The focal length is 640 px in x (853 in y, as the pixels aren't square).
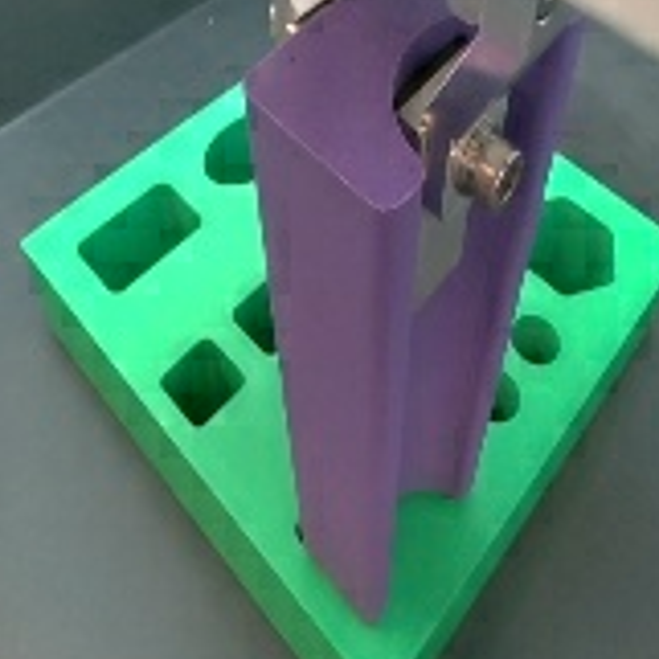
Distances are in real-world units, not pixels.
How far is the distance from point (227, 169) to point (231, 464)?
160 mm

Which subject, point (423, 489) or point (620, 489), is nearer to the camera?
point (423, 489)

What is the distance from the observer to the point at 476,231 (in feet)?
0.531

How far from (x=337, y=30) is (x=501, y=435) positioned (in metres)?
0.168

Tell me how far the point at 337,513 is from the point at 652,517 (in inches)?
7.40

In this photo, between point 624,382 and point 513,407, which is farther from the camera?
point 624,382

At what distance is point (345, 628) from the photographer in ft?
0.715

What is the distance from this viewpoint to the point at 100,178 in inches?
15.98

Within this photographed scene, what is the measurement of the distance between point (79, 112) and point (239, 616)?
29.4 cm

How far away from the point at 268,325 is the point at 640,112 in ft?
0.814

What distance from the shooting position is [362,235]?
112 mm

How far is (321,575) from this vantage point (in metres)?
0.227

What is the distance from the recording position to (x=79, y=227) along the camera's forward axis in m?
0.310

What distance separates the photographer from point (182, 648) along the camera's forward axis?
262 mm

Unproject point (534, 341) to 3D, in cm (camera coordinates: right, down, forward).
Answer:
(9.6, 0.4, 29.6)

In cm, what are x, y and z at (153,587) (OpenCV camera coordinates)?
(-7.6, 8.4, 27.5)

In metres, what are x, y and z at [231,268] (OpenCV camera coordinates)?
(-0.045, -0.021, 0.300)

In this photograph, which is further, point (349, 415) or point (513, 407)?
point (513, 407)

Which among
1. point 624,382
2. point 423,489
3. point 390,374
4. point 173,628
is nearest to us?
point 390,374

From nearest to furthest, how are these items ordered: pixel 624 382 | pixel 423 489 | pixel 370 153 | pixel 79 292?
1. pixel 370 153
2. pixel 423 489
3. pixel 79 292
4. pixel 624 382

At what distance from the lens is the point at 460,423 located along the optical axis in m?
0.211

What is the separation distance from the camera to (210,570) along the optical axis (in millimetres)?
279

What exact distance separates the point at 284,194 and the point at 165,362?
163 millimetres
